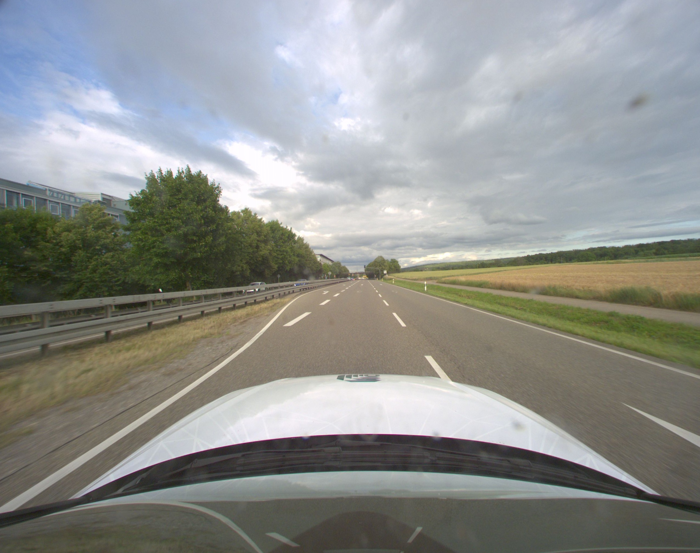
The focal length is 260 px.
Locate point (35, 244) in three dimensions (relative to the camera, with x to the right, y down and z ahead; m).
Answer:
(-31.87, -3.02, 26.16)

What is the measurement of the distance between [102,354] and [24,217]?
35890 mm

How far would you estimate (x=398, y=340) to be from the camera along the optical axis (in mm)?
6218

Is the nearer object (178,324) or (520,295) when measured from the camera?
(178,324)

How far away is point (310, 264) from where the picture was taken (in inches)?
3141

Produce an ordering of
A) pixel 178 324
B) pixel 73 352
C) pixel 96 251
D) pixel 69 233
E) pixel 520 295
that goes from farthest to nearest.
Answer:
pixel 96 251
pixel 69 233
pixel 520 295
pixel 178 324
pixel 73 352

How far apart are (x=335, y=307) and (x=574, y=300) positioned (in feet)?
48.9

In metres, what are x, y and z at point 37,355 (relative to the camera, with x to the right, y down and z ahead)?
(-6.76, 1.70, 5.59)

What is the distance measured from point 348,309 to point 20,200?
4628cm

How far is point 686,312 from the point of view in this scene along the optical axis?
11073 mm

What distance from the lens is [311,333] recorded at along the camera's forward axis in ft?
23.2

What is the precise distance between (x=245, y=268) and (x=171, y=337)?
34307mm

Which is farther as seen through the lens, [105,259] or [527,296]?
[105,259]

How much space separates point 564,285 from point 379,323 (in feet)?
61.2

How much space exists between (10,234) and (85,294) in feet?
26.8

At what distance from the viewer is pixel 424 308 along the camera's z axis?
467 inches

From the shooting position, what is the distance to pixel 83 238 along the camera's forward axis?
86.9 ft

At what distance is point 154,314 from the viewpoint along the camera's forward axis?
7805mm

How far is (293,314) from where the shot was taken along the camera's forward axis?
35.1ft

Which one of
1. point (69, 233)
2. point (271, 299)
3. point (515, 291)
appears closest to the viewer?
point (271, 299)

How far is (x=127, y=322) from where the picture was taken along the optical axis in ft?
22.9

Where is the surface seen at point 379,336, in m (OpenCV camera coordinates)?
(0.63, 1.53, 6.61)
